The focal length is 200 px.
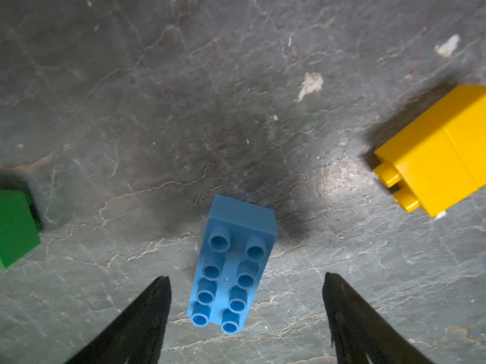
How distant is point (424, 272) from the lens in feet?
0.374

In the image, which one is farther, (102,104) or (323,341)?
(323,341)

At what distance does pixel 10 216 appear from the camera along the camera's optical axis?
10.4 centimetres

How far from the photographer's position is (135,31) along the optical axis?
0.080m

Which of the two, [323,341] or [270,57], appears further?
[323,341]

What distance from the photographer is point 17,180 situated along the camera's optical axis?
0.111m

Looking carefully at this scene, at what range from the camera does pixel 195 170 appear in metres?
0.101

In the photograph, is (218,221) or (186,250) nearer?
(218,221)

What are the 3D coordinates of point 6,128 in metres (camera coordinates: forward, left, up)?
(0.100, 0.114, 0.024)

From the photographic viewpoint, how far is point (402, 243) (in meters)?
0.108

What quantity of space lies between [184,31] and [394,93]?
8.7 centimetres

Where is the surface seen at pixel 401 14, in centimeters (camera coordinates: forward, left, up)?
(7.1, -5.8, 5.7)

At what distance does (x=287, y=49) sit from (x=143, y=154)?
0.078m

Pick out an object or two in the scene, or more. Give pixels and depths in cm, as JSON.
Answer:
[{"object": "counter", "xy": [240, 94], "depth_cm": 8.6}, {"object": "blue oblong brick", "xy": [232, 265], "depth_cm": 9.6}]

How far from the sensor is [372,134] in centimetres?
8.8

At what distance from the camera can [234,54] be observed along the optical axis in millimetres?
80

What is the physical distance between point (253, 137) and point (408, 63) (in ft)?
0.218

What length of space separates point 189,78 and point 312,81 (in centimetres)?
5.1
